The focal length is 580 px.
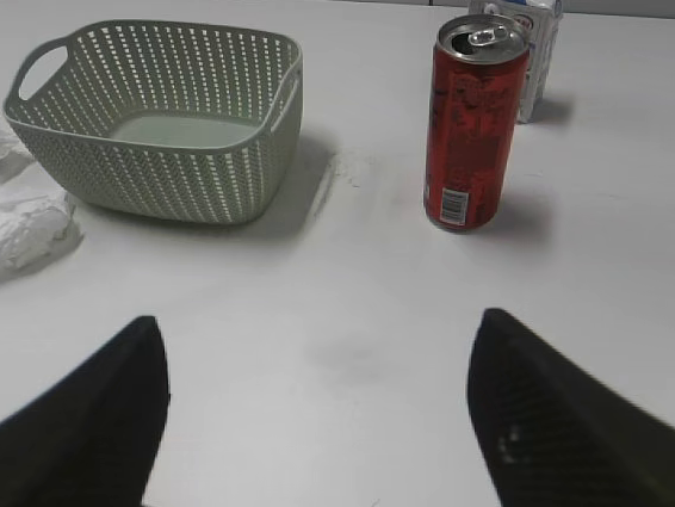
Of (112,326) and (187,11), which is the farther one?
(187,11)

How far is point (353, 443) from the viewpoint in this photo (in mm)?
332

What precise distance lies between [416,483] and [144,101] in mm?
401

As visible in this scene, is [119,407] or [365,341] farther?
[365,341]

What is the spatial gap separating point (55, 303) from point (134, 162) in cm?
11.8

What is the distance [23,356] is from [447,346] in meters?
0.276

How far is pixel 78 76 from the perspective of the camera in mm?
483

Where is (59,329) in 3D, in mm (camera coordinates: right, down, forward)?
(-189, 52, 397)

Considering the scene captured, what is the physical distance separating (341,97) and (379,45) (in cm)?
9.8

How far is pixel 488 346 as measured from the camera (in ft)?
0.365

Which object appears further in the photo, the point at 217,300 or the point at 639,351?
the point at 217,300

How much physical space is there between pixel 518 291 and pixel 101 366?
336mm

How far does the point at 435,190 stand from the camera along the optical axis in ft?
1.345

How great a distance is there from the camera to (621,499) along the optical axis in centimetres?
7.0

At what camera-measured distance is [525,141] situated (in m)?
0.493

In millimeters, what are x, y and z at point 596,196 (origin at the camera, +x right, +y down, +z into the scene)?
(194, -43, 444)

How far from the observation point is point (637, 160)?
0.466 meters

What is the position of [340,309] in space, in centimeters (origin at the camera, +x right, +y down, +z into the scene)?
(0.2, 3.8, 39.2)

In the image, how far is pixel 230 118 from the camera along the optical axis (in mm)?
526

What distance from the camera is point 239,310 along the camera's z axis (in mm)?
397

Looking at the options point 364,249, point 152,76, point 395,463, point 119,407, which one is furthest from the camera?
point 152,76

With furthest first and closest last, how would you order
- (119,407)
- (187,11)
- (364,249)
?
(187,11) > (364,249) > (119,407)

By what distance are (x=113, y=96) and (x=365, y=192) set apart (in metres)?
0.244
